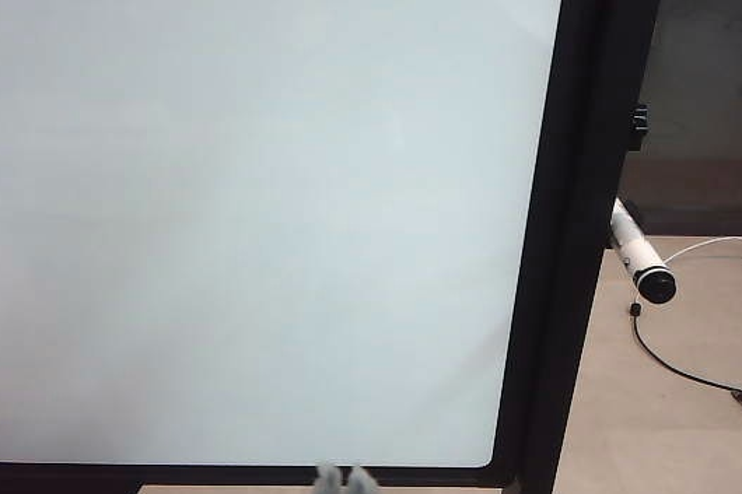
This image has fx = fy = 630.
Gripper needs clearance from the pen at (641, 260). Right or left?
left
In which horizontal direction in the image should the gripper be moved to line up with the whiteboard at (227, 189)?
left
